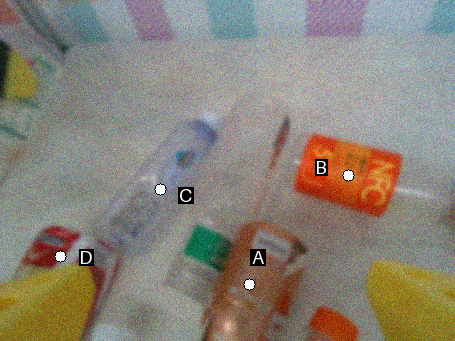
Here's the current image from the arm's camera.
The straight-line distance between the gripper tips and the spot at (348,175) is 17.2 centimeters.
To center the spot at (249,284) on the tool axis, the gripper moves 1.5 centimeters right and 8.0 centimeters down.
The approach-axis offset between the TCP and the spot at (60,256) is 10.8 centimeters.
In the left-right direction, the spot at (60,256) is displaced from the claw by 13.9 centimeters left.
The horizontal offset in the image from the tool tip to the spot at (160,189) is 6.5 centimeters left.
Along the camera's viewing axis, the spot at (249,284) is 18.9 centimeters out.
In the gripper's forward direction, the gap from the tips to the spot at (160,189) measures 17.1 centimeters.
